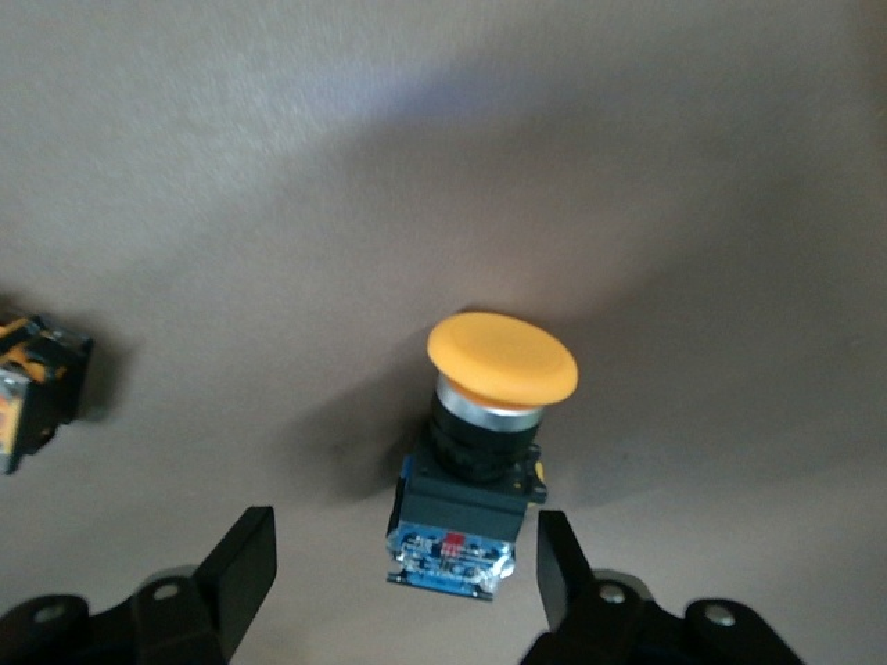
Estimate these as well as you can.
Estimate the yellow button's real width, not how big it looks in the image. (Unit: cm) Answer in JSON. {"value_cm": 3.7}
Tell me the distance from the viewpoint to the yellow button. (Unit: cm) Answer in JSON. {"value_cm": 13.1}
